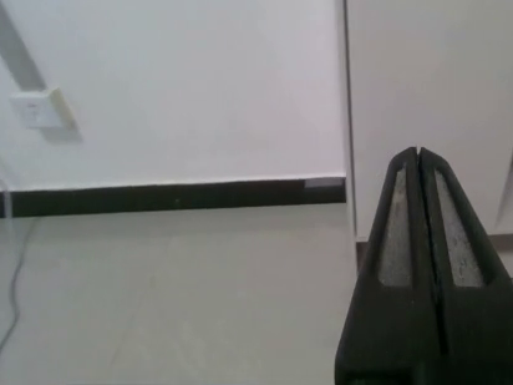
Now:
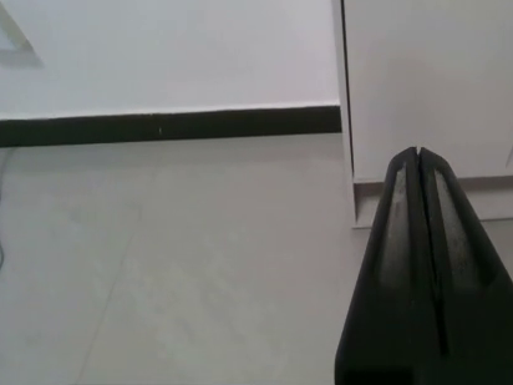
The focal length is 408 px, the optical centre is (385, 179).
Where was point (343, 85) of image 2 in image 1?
[350, 151]
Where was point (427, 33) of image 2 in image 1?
[421, 106]
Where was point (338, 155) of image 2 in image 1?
[343, 222]
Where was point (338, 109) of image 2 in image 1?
[343, 179]
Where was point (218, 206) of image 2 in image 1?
[228, 269]
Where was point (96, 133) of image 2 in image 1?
[119, 203]
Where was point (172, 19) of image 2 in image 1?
[200, 101]
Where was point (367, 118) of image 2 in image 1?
[371, 181]
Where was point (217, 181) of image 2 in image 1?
[228, 246]
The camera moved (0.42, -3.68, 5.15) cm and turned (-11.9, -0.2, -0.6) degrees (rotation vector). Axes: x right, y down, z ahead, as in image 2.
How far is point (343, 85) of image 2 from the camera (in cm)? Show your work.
Same point in image 1: (350, 151)
Lens distortion: small
With the camera's turn undone = (350, 151) rotated by (11.9, 0.2, 0.6) degrees = (351, 63)
Disparity in y = 63 − 85 = -22 px
Pixels from centre = 63 − 179 = -116 px
Depth = (focal length × move down − pixels from centre × move ahead) ÷ disparity = (408 × (-3.68) − (-116) × 5.15) ÷ (-22) = (-1501.44 − (-597.4)) ÷ (-22) = -904.04 ÷ (-22) = 41.1 cm
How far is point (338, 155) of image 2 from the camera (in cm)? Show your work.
Same point in image 1: (343, 222)
Lens distortion: small
With the camera's turn undone = (343, 222) rotated by (11.9, 0.2, 0.6) degrees = (344, 137)
Disparity in y = 137 − 155 = -18 px
Pixels from centre = 137 − 179 = -42 px
Depth = (focal length × move down − pixels from centre × move ahead) ÷ disparity = (408 × (-3.68) − (-42) × 5.15) ÷ (-18) = (-1501.44 − (-216.3)) ÷ (-18) = -1285.14 ÷ (-18) = 71.4 cm
